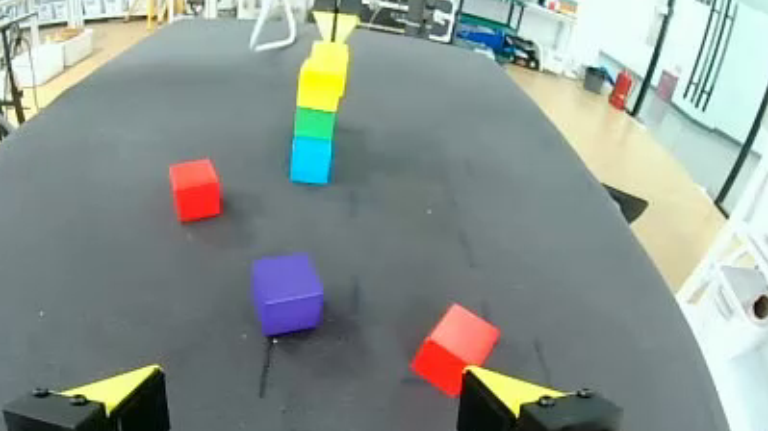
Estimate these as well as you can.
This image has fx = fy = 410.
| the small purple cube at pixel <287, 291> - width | 3 cm |
